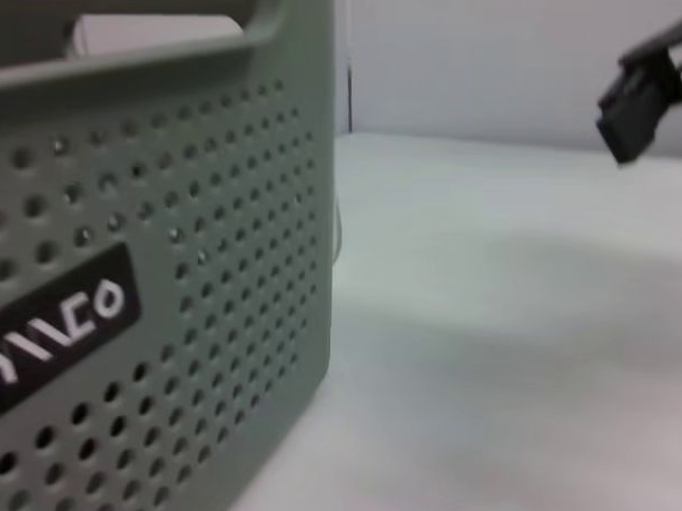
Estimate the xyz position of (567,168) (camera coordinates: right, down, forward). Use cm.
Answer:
(21.0, -8.0, 63.5)

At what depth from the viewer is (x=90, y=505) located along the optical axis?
169 mm

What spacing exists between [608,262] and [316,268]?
9.58 inches

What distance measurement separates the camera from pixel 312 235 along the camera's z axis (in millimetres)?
261

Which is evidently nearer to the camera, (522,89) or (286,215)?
(286,215)

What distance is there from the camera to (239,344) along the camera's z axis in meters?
0.221

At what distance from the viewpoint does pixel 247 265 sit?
0.716 feet

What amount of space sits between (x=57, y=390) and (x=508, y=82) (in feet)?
2.162

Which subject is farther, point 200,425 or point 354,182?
point 354,182

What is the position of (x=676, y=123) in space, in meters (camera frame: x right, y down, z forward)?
(0.331, -0.131, 0.680)

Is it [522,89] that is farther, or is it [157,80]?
[522,89]

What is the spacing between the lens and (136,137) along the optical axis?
16.3 cm

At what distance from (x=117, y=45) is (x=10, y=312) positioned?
0.401 m

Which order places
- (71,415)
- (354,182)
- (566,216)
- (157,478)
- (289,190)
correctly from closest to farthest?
(71,415)
(157,478)
(289,190)
(566,216)
(354,182)

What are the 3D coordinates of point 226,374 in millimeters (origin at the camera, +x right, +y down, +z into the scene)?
(-37, 38, 216)

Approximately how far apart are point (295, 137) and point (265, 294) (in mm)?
56

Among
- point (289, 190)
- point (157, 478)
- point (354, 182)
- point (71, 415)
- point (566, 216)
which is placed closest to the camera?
point (71, 415)

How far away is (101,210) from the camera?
157 millimetres

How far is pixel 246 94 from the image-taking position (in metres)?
0.203

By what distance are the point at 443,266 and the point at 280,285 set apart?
211mm

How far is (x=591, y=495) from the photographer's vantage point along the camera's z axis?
247 mm

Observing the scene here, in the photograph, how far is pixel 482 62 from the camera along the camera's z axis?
73.1 cm

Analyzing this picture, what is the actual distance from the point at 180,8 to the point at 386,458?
219mm
